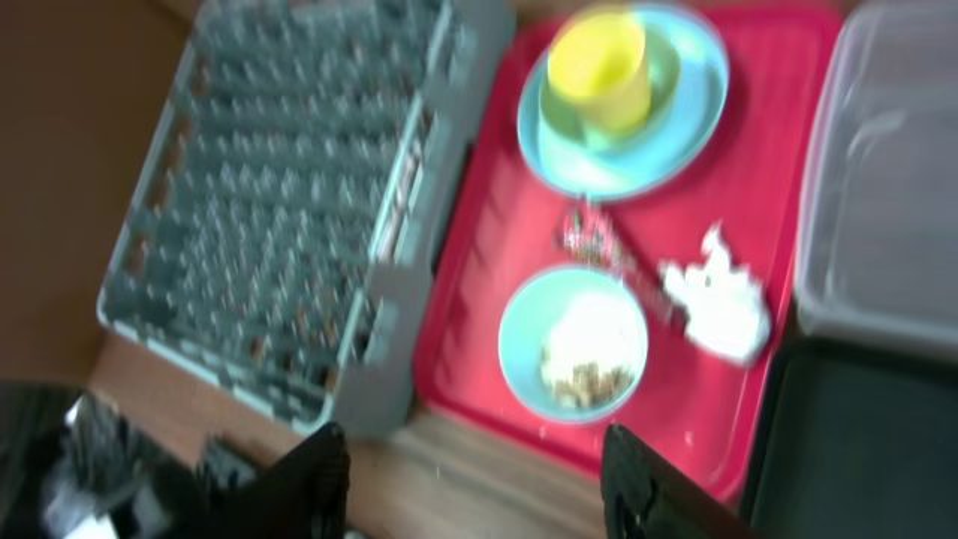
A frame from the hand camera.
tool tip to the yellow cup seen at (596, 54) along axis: 334 mm
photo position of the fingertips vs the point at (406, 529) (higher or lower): higher
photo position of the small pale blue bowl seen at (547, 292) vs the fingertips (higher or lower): higher
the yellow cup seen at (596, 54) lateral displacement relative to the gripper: 91 mm right
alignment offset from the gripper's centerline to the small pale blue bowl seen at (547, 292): 59 mm right and 119 mm down
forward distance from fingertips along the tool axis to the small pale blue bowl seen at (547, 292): 295 mm
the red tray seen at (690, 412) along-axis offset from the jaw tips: 213 mm
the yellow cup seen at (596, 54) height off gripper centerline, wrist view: 66 mm up
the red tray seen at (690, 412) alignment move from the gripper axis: 160 mm right and 177 mm down
